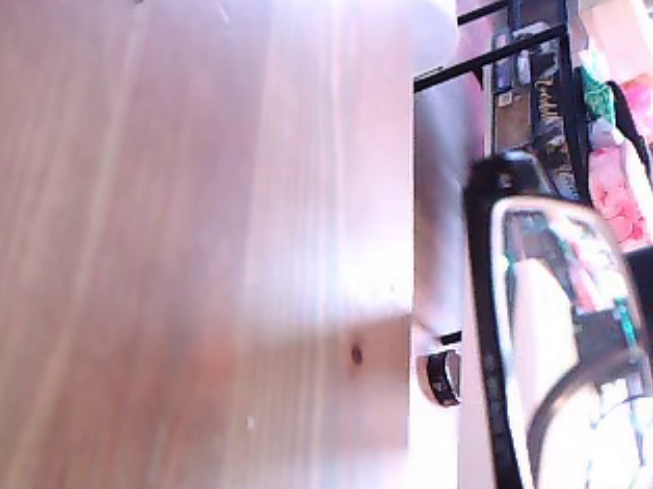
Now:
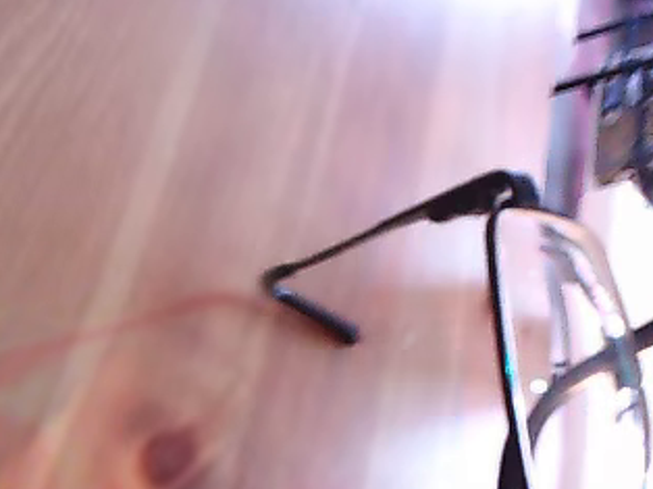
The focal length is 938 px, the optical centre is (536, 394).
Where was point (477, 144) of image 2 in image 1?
[321, 159]
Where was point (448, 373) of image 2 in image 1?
[310, 451]
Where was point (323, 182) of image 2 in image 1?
[104, 243]
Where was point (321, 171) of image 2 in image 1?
[100, 230]
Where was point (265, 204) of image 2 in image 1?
[13, 289]
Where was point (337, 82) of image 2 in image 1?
[116, 112]
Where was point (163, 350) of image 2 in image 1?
out of view
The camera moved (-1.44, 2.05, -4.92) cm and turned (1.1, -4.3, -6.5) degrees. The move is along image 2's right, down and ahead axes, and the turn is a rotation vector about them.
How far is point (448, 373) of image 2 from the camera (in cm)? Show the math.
Match in image 1: (310, 451)
Lens distortion: small
Corrected for the turn = (310, 451) rotated by (-1.1, 4.3, 6.5) degrees = (377, 446)
Shift in y = 446 - 373 = 73 px
Pixels from centre = 446 - 394 = 52 px
Depth = (focal length * move down - pixels from centre * move ahead) / shift = (938 * 2.05 - 52 * (-4.92)) / 73 = (1922.9 - (-255.84)) / 73 = 2178.74 / 73 = 29.8 cm
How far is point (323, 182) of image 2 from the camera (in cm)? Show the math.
Match in image 1: (104, 243)
Lens distortion: small
Corrected for the turn = (104, 243) rotated by (-1.1, 4.3, 6.5) degrees = (206, 223)
Shift in x = 206 - 323 = -117 px
Pixels from centre = 206 - 536 = -330 px
Depth = (focal length * move right - pixels from centre * move ahead) / shift = (938 * (-1.44) - (-330) * (-4.92)) / (-117) = (-1350.72 - 1623.6) / (-117) = -2974.32 / (-117) = 25.4 cm
